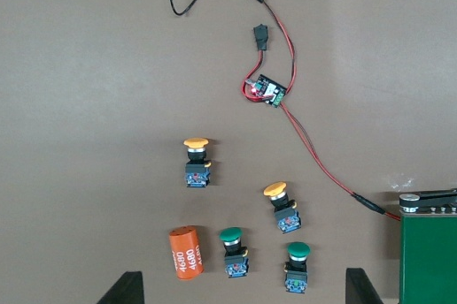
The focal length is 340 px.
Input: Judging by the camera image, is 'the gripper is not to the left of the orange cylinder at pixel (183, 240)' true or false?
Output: true
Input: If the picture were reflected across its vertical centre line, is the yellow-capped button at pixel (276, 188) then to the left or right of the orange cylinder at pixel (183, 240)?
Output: left
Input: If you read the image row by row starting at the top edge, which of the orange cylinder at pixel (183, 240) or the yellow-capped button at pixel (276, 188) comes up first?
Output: the yellow-capped button
